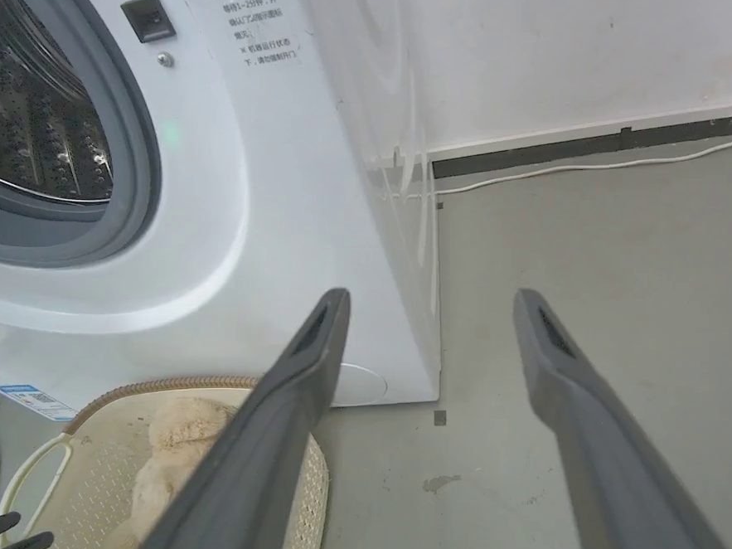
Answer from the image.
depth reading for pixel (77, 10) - 25cm.
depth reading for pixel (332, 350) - 9cm.
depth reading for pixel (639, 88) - 68cm.
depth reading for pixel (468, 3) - 64cm.
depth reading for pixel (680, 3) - 58cm.
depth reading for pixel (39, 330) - 47cm.
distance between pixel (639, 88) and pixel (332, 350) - 86cm.
